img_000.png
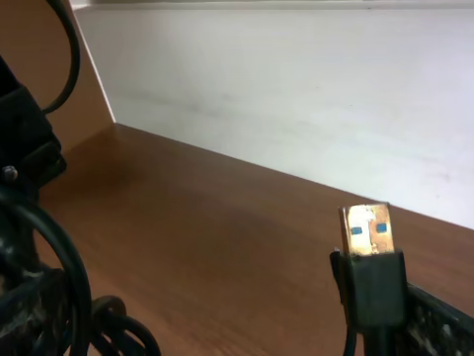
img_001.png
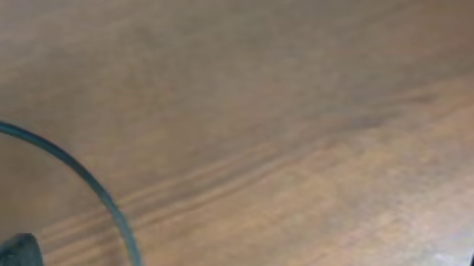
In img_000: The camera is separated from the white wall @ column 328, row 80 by 58.4 centimeters.
